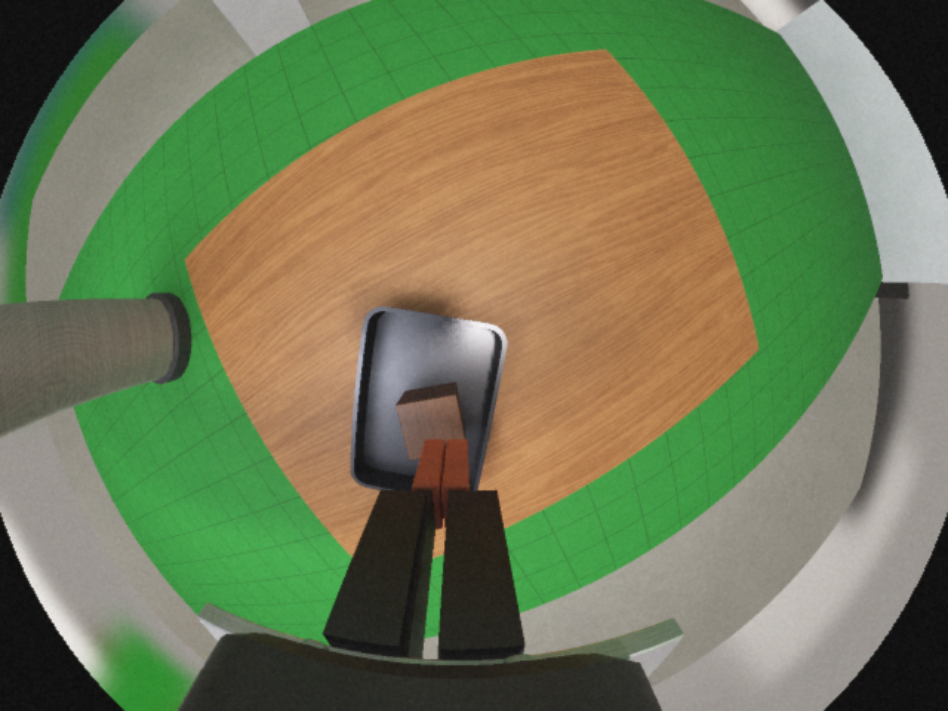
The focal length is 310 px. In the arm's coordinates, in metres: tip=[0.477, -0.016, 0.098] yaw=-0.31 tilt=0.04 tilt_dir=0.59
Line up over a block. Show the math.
Block: pixel (430, 416)
Spot straight below the gripper: (448, 429)
Error right in the picture ≈ -0.011 m
Error up in the picture ≈ 0.008 m
Picture right, in the arm's axes = (cos(yaw), sin(yaw)) = (cos(-0.31), sin(-0.31)) = (0.952, -0.305)
Picture up, in the arm's axes = (-sin(yaw), cos(yaw)) = (0.305, 0.952)
Move = error right × picture right + error up × picture up = -0.011 × (0.952, -0.305) + 0.008 × (0.305, 0.952) = (-0.008, 0.011) m
Goal = tip + move = (0.477, -0.016) + (-0.008, 0.011) = (0.469, -0.005) m
Length of the move = √((-0.008)² + 0.011²) = 0.014 m
Lined up already (within 0.02 m)? 0.014 < 0.02, so yes
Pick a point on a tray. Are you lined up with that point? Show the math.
Tray: pixel (414, 366)
Spot straight below the gripper: (448, 429)
Error right in the picture ≈ -0.024 m
Error up in the picture ≈ 0.033 m
Picture right, in the arm's axes = (cos(yaw), sin(yaw)) = (cos(-0.31), sin(-0.31)) = (0.952, -0.305)
Picture up, in the arm's axes = (-sin(yaw), cos(yaw)) = (0.305, 0.952)
Move = error right × picture right + error up × picture up = -0.024 × (0.952, -0.305) + 0.033 × (0.305, 0.952) = (-0.013, 0.039) m
Goal = tip + move = (0.477, -0.016) + (-0.013, 0.039) = (0.464, 0.023) m
Length of the move = √((-0.013)² + 0.039²) = 0.041 m
Lined up (within 0.02 m)? 0.041 ≥ 0.02, so no
